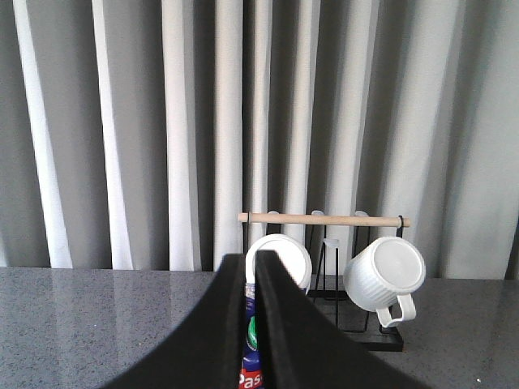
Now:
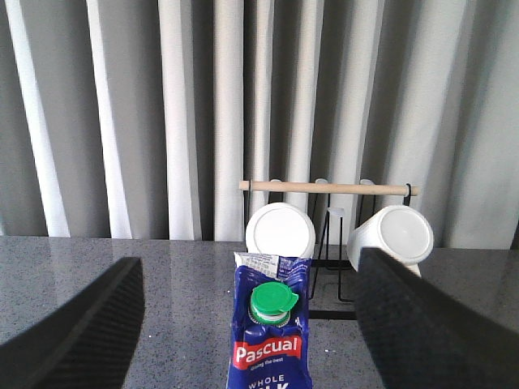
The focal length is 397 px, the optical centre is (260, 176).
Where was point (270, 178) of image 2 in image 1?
[268, 209]
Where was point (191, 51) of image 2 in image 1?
[194, 90]
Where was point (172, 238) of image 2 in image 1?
[172, 268]
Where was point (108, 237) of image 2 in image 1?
[109, 267]
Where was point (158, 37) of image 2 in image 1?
[162, 77]
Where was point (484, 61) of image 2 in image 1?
[470, 99]
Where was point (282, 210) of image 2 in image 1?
[280, 241]
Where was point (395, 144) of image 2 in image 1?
[388, 177]
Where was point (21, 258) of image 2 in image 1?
[24, 289]
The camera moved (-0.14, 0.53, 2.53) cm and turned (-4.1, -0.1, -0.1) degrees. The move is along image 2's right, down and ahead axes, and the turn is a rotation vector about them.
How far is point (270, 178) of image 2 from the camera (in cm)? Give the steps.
In image 1: (268, 209)
Lens distortion: small
Without the rotation = (268, 209) rotated by (4.1, 0.1, 0.1) degrees = (269, 181)
Shift in y = 181 - 178 = 3 px, too small to triangulate
Depth ≈ 68.0 cm
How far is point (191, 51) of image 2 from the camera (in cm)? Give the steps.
In image 1: (194, 90)
Lens distortion: small
Without the rotation = (194, 90) rotated by (4.1, 0.1, 0.1) degrees = (194, 60)
Shift in y = 60 - 51 = 9 px, too small to triangulate
Depth ≈ 60.1 cm
